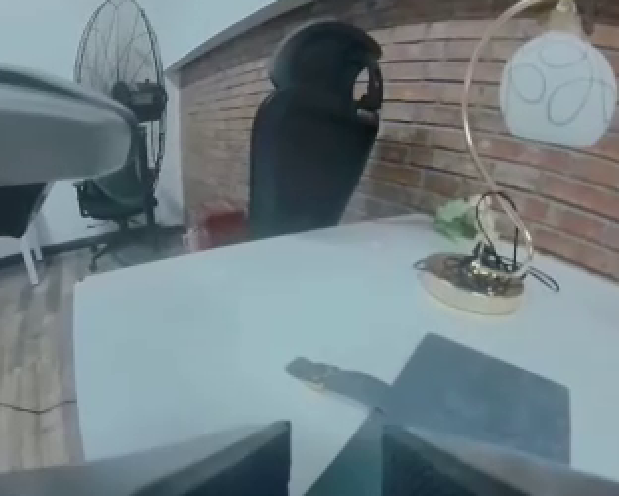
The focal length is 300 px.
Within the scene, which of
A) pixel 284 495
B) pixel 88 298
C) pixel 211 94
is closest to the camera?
pixel 284 495

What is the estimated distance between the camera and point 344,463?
0.160 metres

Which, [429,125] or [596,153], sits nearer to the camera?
[596,153]

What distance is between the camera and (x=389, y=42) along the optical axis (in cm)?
81.1

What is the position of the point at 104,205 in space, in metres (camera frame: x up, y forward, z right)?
(0.328, 1.962, -1.474)

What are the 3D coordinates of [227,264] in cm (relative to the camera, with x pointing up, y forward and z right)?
(-2.3, 42.7, -11.9)

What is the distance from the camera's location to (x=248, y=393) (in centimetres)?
21.4

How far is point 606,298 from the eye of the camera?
1.276 ft

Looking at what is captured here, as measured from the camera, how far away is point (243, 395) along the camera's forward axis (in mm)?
212

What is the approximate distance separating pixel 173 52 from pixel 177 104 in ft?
1.618

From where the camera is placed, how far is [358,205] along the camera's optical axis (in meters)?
1.029

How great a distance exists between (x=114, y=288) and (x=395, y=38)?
3.132 ft

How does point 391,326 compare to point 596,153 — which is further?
point 596,153

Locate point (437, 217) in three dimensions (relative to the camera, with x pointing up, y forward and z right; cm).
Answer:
(7.6, 66.0, 29.7)

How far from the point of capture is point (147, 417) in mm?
185

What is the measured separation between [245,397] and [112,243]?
2523 mm

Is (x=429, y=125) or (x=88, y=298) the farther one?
(x=429, y=125)

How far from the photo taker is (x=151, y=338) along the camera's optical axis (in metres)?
0.265

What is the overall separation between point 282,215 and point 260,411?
1.473 ft

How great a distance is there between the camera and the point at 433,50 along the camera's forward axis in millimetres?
710

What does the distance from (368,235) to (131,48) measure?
2794 mm

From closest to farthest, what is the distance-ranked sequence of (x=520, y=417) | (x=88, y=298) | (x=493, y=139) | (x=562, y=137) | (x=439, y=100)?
(x=520, y=417)
(x=562, y=137)
(x=88, y=298)
(x=493, y=139)
(x=439, y=100)

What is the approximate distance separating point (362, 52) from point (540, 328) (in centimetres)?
62.5
